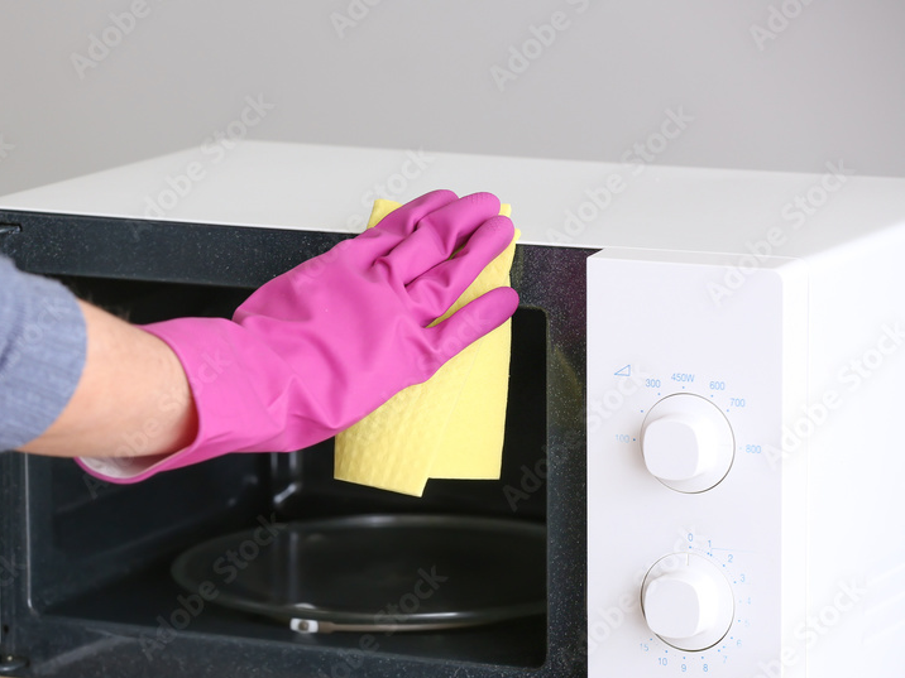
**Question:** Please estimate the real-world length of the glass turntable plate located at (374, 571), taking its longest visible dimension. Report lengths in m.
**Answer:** 0.220 m.

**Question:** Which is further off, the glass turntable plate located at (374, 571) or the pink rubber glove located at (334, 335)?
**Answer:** The glass turntable plate.

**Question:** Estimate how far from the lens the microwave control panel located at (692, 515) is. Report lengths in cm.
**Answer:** 107.7 cm.

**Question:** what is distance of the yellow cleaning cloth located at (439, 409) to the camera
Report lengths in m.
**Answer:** 1.125 m.

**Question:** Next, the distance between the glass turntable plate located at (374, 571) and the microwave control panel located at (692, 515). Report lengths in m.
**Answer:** 0.314 m.

